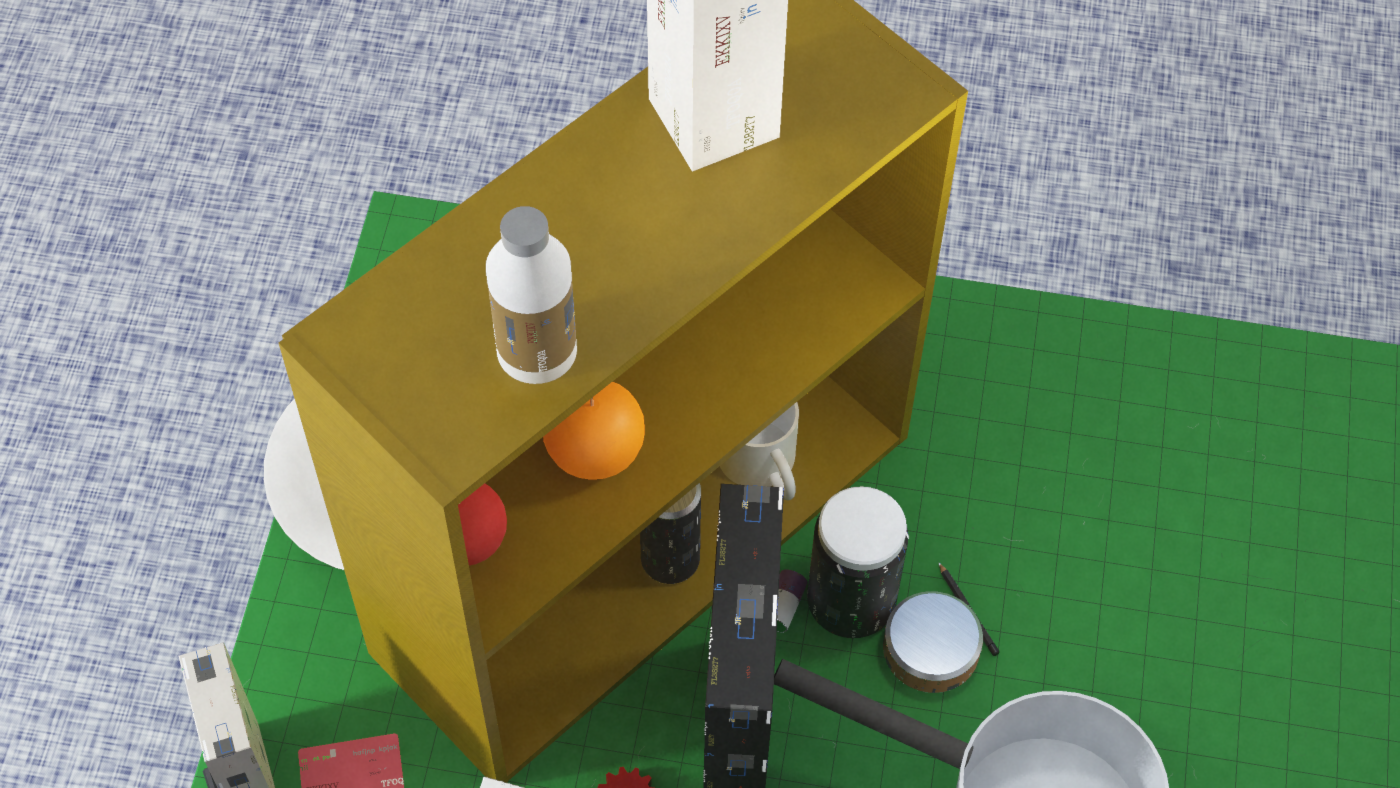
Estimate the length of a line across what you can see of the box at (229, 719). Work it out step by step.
True span ≈ 4.7 cm
Opposite edges: (197, 728), (253, 713)
Span in the image = √((253 - 197)² + (728 - 713)²) = 58 px
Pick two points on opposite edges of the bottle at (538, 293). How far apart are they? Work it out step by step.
True span ≈ 5.3 cm
Opposite edges: (490, 298), (572, 291)
Span in the image = √((572 - 490)² + (298 - 291)²) = 82 px
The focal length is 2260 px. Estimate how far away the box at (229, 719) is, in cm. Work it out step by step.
Distance = focal length × true span / span in the image = 2260 × 4.7 / 58 = 183.1 cm
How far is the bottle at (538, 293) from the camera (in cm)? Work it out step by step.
Distance = focal length × true span / span in the image = 2260 × 5.3 / 82 = 146.1 cm
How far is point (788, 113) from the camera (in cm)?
164.6
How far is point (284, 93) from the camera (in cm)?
307.4
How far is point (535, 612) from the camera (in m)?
1.72
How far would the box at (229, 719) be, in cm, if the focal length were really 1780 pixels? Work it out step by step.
Distance = focal length × true span / span in the image = 1780 × 4.7 / 58 = 144.2 cm
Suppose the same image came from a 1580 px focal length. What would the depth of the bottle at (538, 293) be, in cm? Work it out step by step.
Distance = focal length × true span / span in the image = 1580 × 5.3 / 82 = 102.1 cm
